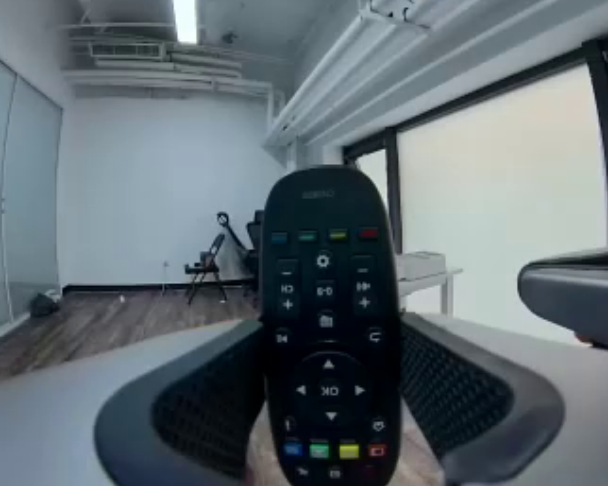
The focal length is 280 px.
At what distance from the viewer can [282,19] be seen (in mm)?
2652

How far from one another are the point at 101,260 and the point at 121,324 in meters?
1.322

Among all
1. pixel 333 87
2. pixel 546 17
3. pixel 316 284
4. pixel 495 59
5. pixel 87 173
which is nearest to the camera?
pixel 316 284

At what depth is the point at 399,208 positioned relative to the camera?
2339 millimetres

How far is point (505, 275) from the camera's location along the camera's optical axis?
1470 millimetres

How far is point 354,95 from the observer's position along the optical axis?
2065mm

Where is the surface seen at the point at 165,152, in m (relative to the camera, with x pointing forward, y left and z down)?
(3.484, 1.865, -1.137)

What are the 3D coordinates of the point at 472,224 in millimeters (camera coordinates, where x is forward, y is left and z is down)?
(1656, -1079, -88)

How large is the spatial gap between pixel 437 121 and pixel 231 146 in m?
2.817

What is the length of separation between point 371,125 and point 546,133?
4.583ft

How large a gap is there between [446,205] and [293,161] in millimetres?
2228

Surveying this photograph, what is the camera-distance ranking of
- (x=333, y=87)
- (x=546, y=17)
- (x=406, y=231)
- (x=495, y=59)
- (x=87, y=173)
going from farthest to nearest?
(x=87, y=173) > (x=406, y=231) > (x=333, y=87) > (x=495, y=59) > (x=546, y=17)

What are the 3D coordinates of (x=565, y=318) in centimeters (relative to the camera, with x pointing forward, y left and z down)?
(10.8, -12.3, 4.3)

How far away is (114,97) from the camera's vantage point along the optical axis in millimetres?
3171

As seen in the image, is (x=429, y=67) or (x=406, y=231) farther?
(x=406, y=231)

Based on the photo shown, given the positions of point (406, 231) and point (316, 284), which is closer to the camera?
point (316, 284)

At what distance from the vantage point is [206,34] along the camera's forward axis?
2.853m

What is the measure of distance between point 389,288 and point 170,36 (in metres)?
4.208

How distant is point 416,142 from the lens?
2059 mm

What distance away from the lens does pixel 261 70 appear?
11.388 feet

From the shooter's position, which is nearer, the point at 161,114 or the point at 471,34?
the point at 471,34

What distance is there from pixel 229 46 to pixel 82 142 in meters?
2.328

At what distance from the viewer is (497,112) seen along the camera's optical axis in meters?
1.326
